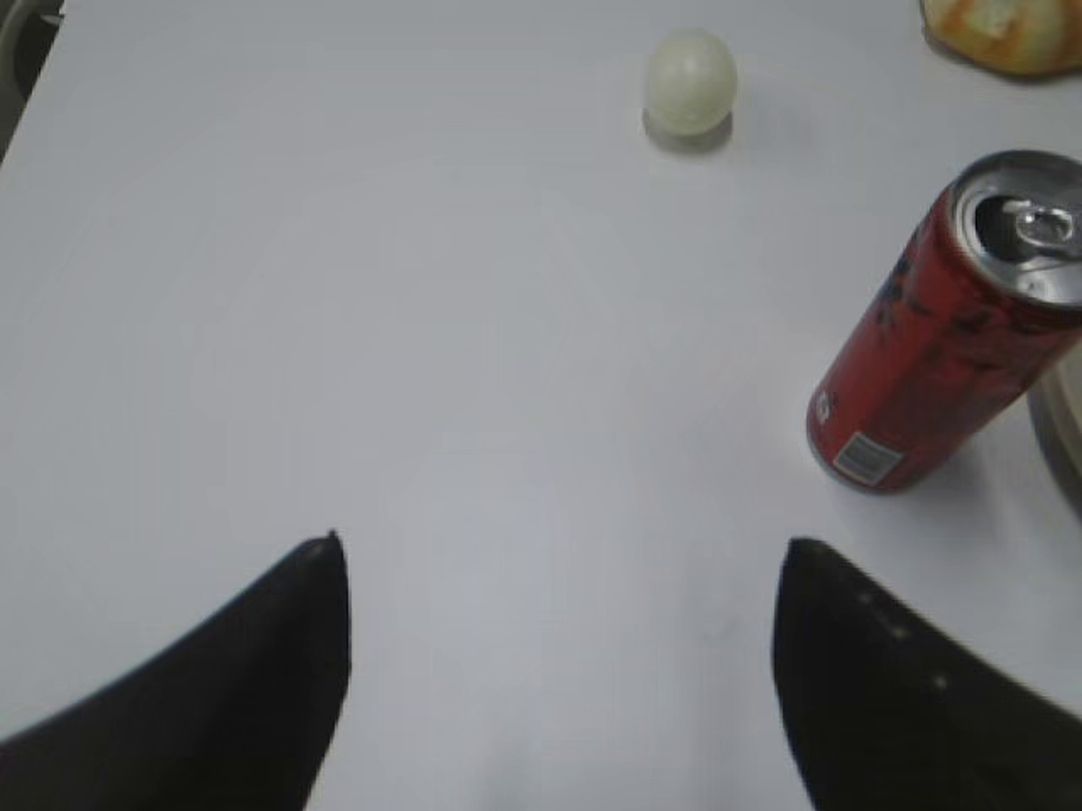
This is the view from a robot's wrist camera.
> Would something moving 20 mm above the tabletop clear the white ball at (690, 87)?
Nope.
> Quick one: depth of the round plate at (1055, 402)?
339 mm.
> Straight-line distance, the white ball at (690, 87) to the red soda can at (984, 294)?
212 mm.
